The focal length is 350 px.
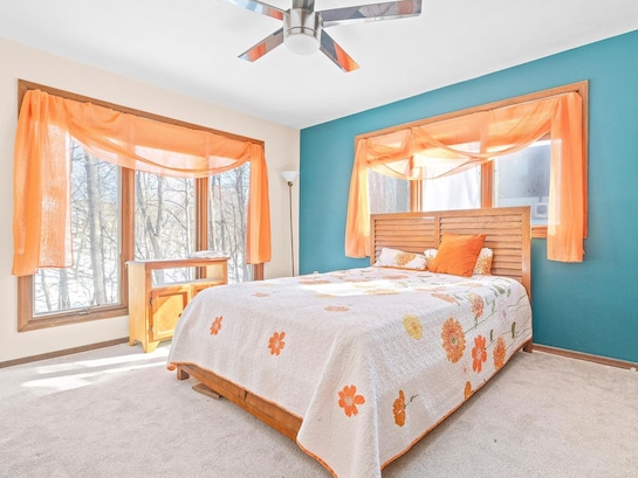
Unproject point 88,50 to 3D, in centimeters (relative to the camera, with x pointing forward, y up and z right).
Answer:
(282, 148, -180)

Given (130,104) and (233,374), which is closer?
(233,374)

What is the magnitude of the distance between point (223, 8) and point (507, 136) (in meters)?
2.38

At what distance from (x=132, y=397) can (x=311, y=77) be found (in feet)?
9.41

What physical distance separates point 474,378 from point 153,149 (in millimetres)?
3289

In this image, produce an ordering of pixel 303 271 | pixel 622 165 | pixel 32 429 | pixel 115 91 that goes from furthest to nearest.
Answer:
pixel 303 271 > pixel 115 91 > pixel 622 165 > pixel 32 429

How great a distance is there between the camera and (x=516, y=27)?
2333mm

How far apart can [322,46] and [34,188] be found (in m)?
2.38

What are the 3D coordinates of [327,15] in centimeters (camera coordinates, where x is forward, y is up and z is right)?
(187, 121, 5)

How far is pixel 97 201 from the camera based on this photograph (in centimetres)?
322

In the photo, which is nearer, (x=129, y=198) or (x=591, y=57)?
(x=591, y=57)

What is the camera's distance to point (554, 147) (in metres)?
2.62

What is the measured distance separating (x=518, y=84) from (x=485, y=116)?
1.14 ft

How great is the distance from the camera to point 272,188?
455 cm

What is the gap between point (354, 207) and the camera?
4.02m

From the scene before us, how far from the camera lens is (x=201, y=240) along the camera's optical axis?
3822 millimetres

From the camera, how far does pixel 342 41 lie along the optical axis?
2.60 meters

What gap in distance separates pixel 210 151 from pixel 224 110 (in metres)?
0.57

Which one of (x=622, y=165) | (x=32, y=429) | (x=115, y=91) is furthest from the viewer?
(x=115, y=91)

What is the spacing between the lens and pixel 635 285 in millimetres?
2334

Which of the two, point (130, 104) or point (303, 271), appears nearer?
point (130, 104)

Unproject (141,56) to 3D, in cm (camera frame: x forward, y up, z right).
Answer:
(289, 148, -143)

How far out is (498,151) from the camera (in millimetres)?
2905
